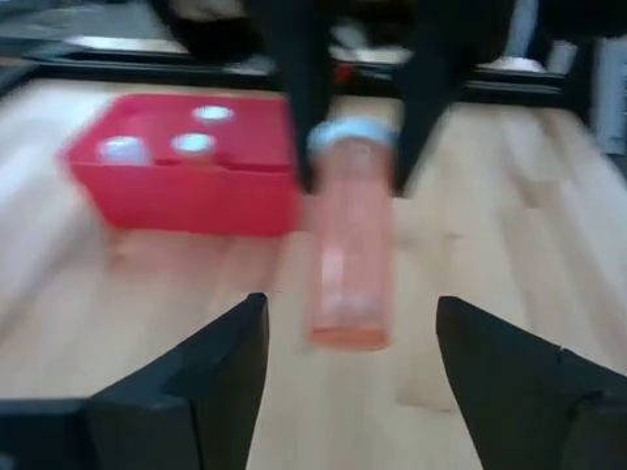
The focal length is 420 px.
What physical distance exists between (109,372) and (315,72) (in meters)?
0.217

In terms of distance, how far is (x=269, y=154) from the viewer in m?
0.407

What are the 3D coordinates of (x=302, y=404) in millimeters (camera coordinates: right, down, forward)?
(-6, 95, 237)

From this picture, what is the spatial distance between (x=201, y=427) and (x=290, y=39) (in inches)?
4.55

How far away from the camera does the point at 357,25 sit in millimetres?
162

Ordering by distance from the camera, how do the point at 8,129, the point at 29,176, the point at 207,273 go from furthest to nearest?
the point at 8,129
the point at 29,176
the point at 207,273

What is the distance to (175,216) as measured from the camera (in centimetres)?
33.2

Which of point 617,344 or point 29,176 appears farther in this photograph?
point 29,176

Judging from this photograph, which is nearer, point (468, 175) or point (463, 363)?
point (463, 363)

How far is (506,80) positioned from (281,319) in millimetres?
462

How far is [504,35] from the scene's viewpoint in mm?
136

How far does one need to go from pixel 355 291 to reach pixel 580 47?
539 millimetres

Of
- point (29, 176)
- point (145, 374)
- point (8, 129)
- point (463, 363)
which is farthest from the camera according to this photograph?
point (8, 129)

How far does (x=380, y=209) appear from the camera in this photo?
0.373 feet

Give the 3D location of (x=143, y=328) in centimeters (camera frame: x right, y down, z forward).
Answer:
(-11.1, 6.1, 27.5)

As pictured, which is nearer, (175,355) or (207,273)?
(175,355)

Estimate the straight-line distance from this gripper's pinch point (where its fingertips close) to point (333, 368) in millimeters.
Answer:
156

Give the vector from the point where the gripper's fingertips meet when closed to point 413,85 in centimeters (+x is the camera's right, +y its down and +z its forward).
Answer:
(1.7, -6.3, 1.1)

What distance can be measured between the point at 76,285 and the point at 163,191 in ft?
0.301

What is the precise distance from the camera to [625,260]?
32.6 cm

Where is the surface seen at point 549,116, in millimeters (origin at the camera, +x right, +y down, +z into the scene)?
(285, -143, 507)

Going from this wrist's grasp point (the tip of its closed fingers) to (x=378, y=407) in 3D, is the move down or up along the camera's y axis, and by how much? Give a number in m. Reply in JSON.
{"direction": "down", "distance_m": 0.077}

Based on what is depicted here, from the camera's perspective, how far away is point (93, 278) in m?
0.309

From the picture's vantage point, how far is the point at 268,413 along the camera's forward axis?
233 millimetres

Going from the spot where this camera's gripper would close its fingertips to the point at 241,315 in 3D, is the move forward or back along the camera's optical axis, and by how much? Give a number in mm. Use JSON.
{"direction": "back", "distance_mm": 18}

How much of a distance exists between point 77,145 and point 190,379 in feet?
1.069

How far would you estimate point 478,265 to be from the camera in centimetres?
32.0
